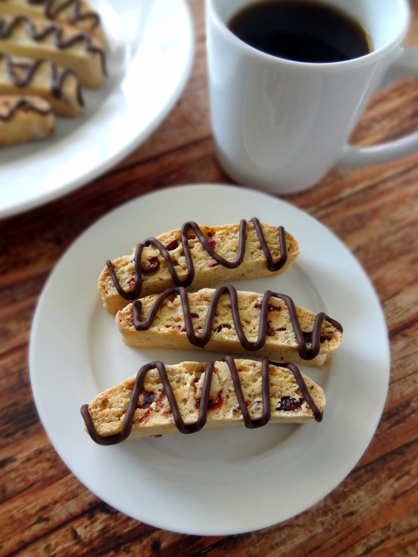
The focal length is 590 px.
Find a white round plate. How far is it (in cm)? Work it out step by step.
Position in the image: (222, 455)
Opposite edges: (32, 329), (377, 421)
Apparent span = sqrt((377 - 32)**2 + (421 - 329)**2) = 357 px
Real span ~ 16.0 cm
Distance = focal length * real span / apparent span = 590 * 16.0 / 357 = 26.4 cm
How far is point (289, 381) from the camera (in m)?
0.260
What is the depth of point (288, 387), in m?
0.259
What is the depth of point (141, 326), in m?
0.260
